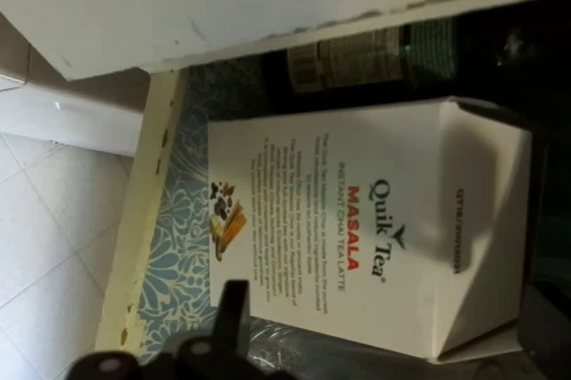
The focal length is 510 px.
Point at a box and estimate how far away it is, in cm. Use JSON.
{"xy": [317, 223], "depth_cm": 21.1}
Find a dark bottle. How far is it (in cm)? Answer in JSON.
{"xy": [374, 58], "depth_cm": 23.1}
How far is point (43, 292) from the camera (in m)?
0.56
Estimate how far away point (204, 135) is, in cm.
25.2
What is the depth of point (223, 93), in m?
0.26
